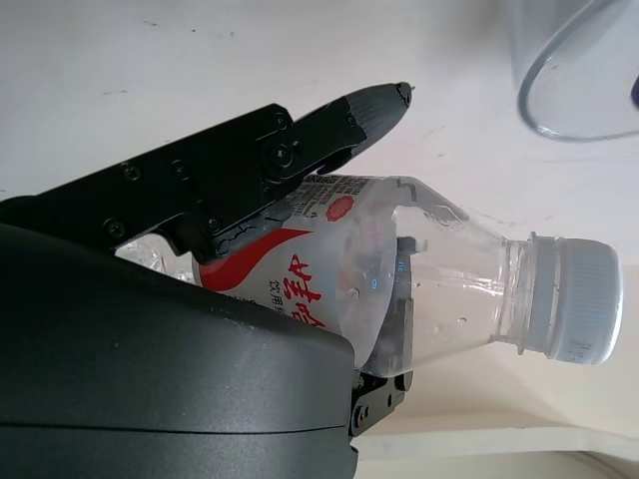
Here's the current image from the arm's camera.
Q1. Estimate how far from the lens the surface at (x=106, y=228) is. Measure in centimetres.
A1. 7.1 cm

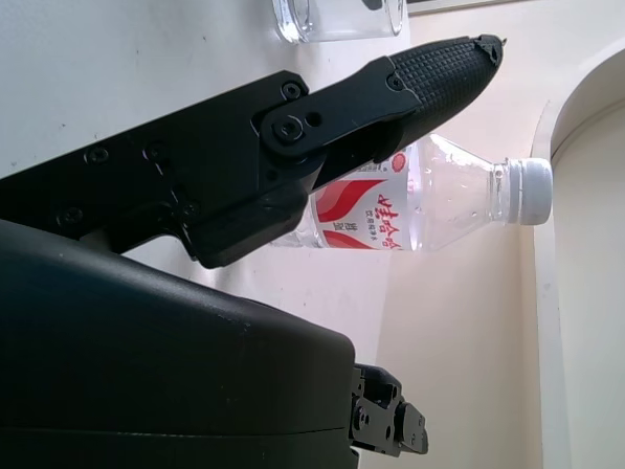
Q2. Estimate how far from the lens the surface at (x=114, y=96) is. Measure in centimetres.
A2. 17.5 cm

